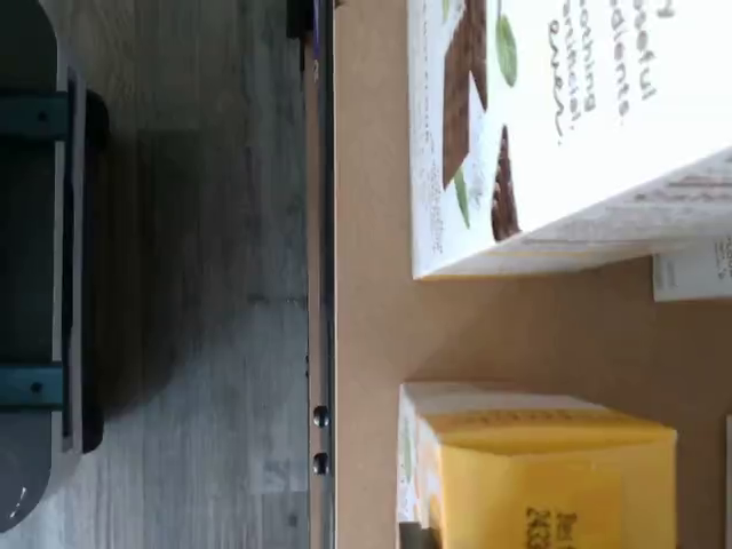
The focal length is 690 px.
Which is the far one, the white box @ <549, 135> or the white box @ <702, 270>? the white box @ <702, 270>
